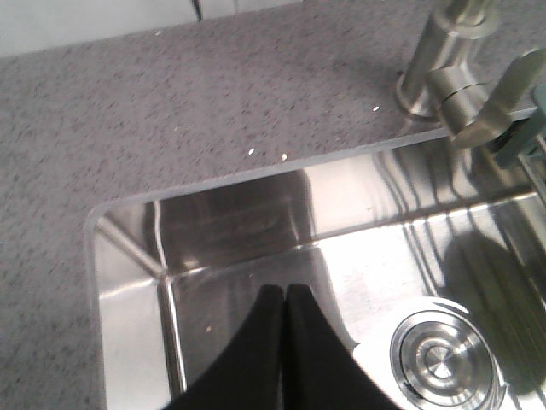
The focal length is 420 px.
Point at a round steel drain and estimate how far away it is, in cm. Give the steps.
Position in the image: (444, 366)
Opposite edges: (392, 360), (494, 360)
Size in pixels = 494 - 392 = 102 px
Real size ≈ 11.3 cm
Depth = focal length × real size / size in pixels = 420 × 11.3 / 102 = 46.5 cm
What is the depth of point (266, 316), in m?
0.089
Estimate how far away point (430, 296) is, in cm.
49.3
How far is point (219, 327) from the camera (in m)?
0.467
